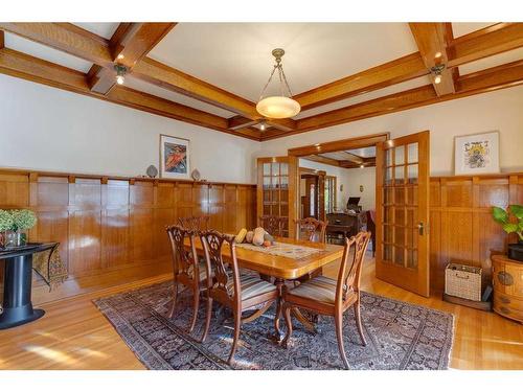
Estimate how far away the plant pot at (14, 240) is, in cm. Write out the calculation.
Opposite edges: (3, 239), (27, 239)
Real span ≈ 23.6 cm
Apparent span = 27 - 3 = 24 px
Focal length ≈ 240 px
Distance = focal length · real span / apparent span = 240 · 23.6 / 24 = 236.0 cm
